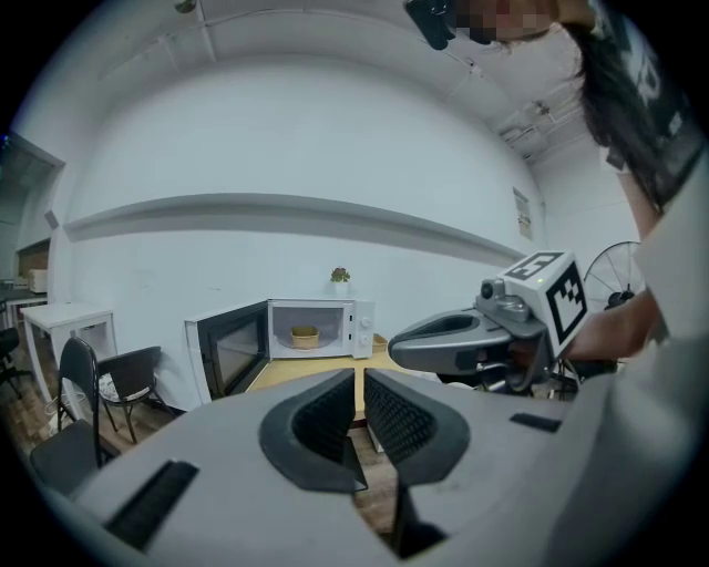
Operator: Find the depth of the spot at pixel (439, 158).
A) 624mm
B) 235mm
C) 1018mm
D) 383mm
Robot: C)
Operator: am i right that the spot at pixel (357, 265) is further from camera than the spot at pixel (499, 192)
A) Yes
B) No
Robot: B)
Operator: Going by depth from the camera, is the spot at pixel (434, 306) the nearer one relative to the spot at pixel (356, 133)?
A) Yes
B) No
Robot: B)
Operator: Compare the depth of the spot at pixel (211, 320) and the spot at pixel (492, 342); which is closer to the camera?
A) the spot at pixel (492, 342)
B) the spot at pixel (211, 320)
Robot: A)
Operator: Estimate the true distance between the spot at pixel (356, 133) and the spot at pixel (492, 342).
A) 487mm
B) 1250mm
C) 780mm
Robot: B)
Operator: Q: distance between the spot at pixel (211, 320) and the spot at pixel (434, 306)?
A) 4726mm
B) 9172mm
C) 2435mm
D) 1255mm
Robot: D)
